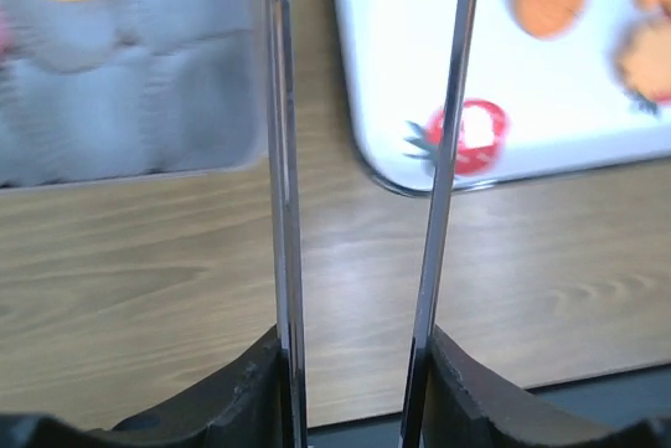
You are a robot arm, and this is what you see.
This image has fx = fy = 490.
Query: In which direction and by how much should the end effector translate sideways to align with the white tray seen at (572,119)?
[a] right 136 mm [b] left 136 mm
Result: [a]
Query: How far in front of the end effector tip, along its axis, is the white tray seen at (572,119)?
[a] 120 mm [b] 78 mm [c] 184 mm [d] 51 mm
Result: [c]
